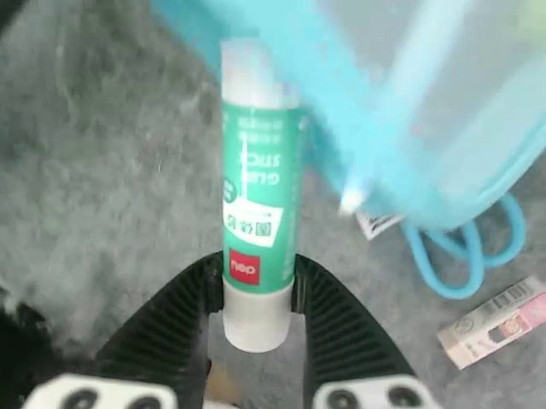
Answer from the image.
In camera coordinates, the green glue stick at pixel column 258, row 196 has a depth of 0.10 metres.
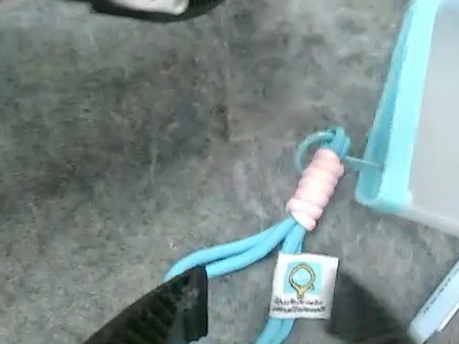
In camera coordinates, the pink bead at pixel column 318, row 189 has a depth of 0.21 metres.
